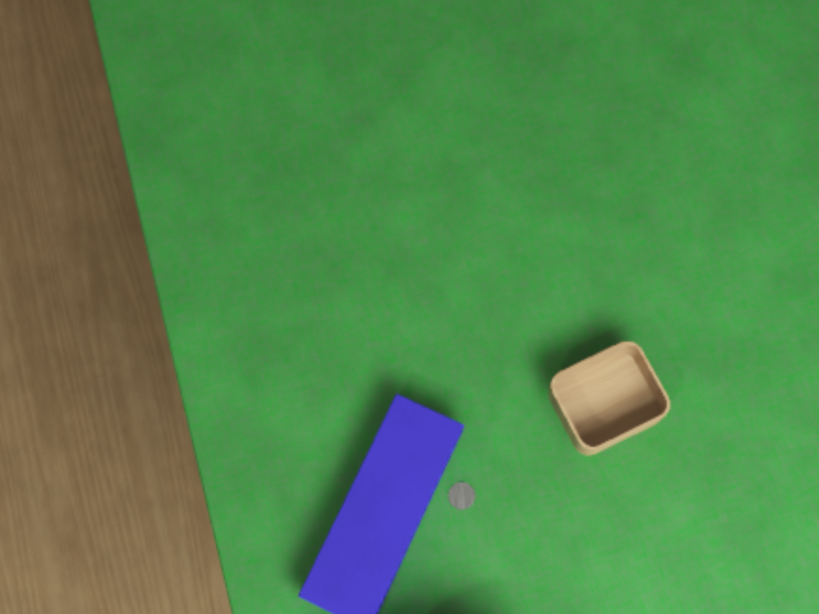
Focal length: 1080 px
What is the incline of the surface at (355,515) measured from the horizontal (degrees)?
about 0°
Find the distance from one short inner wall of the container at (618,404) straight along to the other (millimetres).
about 78 mm
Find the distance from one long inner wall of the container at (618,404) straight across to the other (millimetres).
about 65 mm
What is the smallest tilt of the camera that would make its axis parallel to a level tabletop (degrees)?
about 74°
